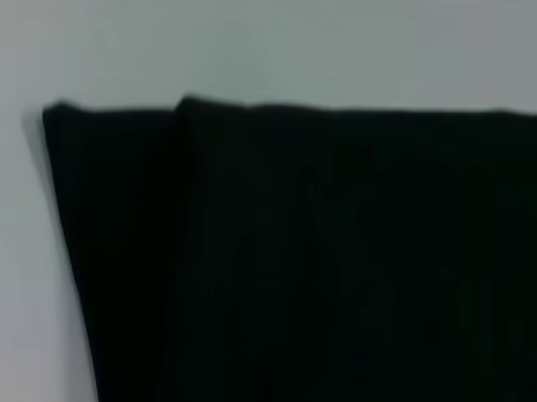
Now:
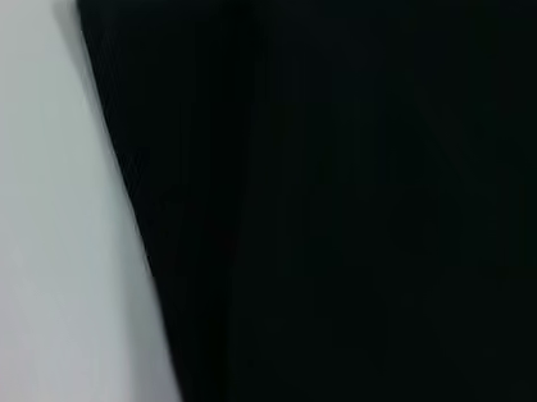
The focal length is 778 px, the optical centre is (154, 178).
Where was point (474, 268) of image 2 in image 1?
[369, 368]
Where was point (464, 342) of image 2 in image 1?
out of view
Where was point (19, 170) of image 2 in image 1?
out of view
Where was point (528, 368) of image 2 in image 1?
out of view
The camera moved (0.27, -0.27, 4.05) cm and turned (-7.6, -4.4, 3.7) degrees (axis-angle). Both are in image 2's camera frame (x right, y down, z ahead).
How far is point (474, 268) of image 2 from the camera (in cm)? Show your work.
Match in image 1: (369, 368)
Lens distortion: small
Without the rotation = (369, 368) rotated by (7.6, 4.4, -3.7) degrees = (438, 249)
Shift in x = 438 − 474 = -36 px
Pixels from centre = 438 − 154 = 284 px
Depth = (focal length × move right − pixels from centre × move ahead) ÷ shift = (778 × 0.27 − 284 × 4.05) ÷ (-36) = (210.06 − 1150.2) ÷ (-36) = -940.14 ÷ (-36) = 26.1 cm
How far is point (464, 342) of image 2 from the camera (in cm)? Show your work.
Match in image 1: out of view, so can't triangulate
Estimated depth ≈ 24.7 cm
